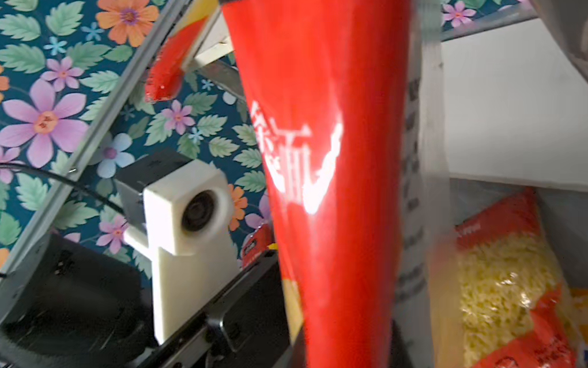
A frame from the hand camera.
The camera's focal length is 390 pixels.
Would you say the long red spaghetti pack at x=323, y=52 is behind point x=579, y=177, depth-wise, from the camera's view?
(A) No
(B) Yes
A
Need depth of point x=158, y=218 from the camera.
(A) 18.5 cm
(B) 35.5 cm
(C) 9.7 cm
A
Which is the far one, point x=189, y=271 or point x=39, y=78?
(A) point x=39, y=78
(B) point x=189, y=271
A
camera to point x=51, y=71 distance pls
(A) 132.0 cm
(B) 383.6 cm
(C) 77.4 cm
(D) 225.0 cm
C
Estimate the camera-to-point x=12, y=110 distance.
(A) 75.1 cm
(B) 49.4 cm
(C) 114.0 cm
A
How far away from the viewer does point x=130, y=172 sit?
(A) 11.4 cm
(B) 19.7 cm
B
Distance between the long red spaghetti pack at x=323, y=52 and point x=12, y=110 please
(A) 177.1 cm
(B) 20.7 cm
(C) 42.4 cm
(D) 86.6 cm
D
